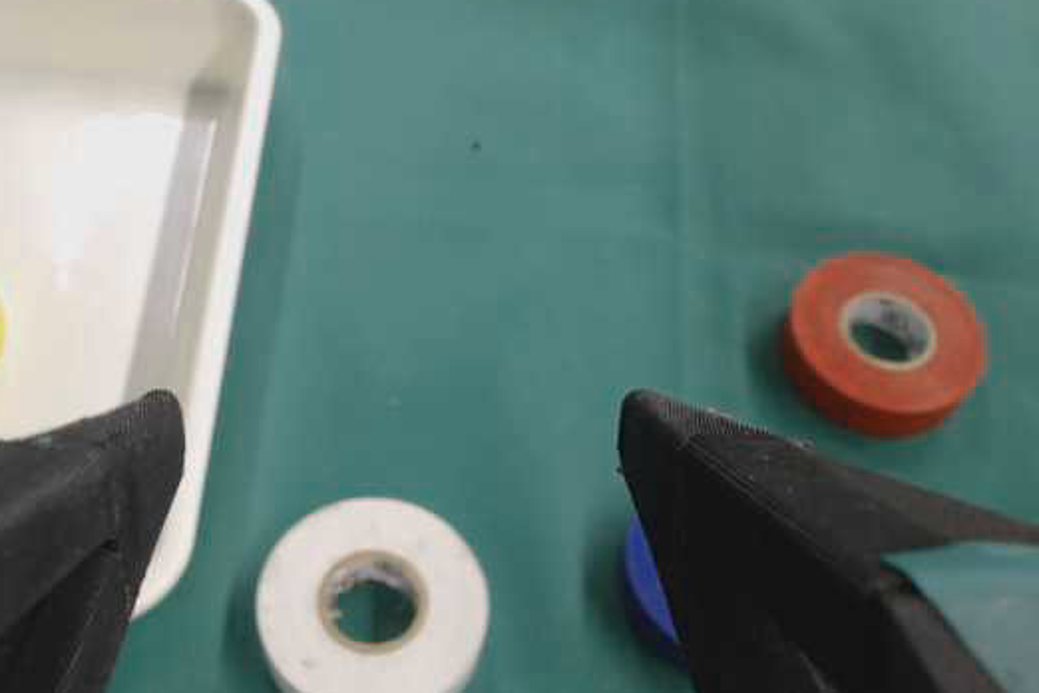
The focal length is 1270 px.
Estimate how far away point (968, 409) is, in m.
0.48
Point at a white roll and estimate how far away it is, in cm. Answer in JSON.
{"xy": [355, 686], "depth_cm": 40.0}
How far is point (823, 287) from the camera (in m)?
0.49
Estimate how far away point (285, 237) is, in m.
0.52
